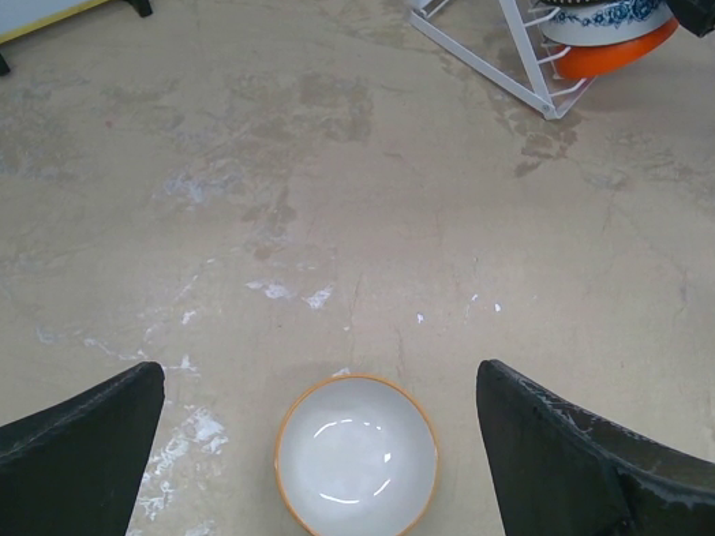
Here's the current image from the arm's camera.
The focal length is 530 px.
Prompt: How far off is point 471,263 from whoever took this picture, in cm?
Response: approx. 48.0 cm

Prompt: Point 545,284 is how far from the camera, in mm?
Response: approx. 483 mm

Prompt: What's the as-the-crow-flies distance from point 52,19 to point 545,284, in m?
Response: approx. 0.519 m

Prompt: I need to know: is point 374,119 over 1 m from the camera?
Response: no

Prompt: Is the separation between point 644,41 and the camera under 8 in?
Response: no

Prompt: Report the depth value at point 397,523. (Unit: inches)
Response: approx. 13.7 in

